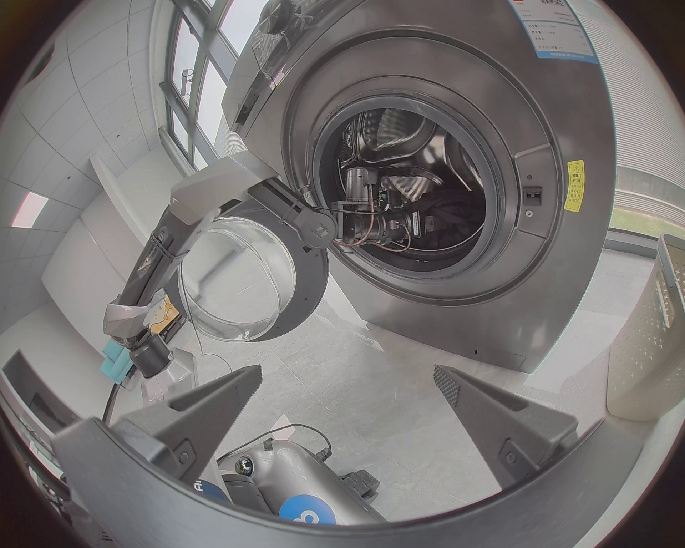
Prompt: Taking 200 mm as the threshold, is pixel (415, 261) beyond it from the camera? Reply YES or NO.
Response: YES

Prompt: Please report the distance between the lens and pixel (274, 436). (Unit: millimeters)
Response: around 504 mm

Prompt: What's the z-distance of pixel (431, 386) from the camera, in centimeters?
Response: around 43.5 cm

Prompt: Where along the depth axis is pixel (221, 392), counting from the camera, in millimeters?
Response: around 60 mm

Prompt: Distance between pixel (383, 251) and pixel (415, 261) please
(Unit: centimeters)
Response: around 7.7 cm

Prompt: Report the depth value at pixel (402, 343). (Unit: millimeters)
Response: around 581 mm

